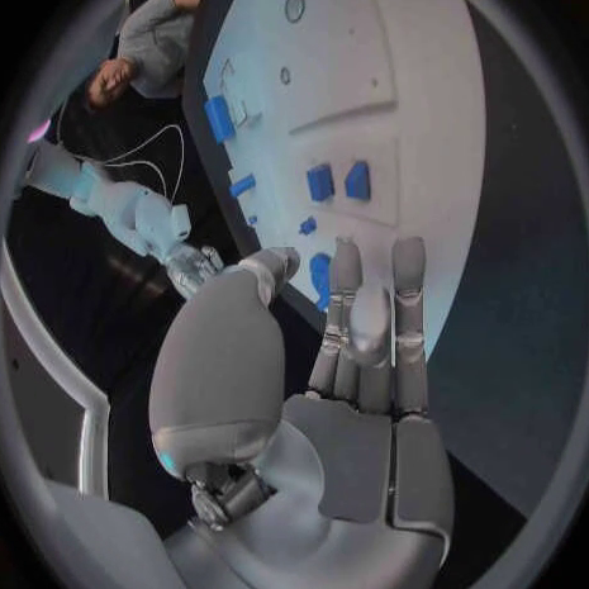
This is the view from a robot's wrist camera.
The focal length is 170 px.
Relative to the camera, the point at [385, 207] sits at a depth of 10.6 cm.
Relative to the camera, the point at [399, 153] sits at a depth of 8.3 cm.
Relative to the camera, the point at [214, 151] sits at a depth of 36.2 cm.
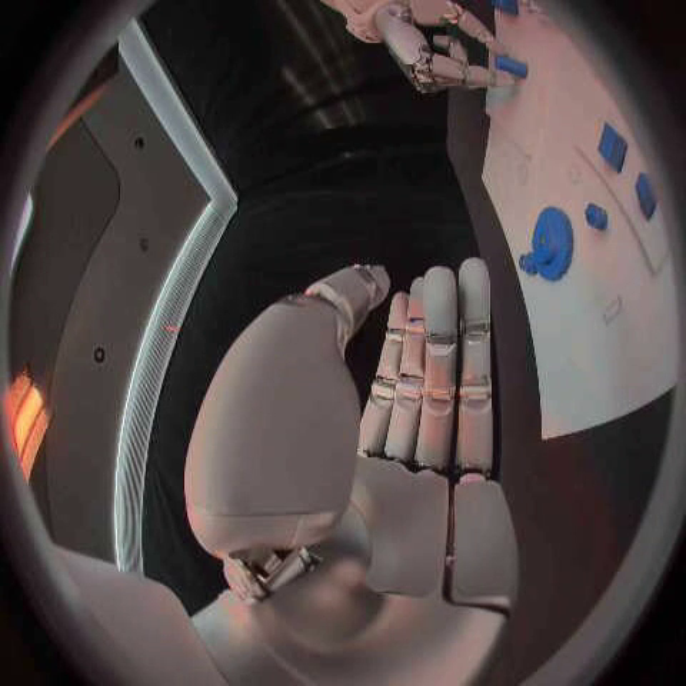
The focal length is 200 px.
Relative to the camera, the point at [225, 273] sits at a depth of 106.9 cm.
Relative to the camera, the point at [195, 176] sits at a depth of 107.3 cm.
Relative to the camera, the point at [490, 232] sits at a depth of 28.6 cm.
